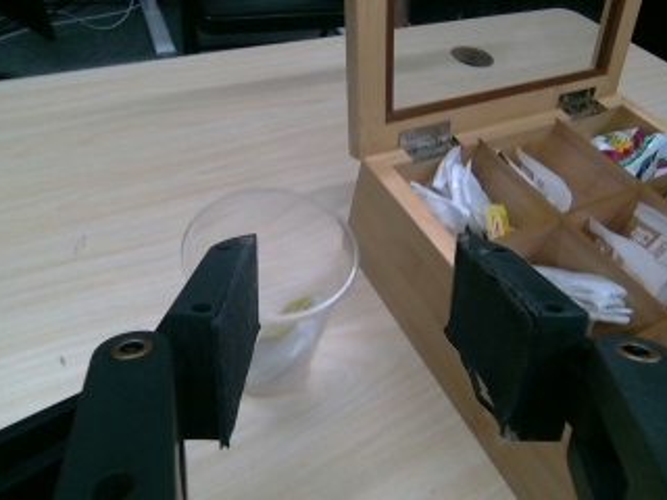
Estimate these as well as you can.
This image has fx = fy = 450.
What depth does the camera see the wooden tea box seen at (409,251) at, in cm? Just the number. 24
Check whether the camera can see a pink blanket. No
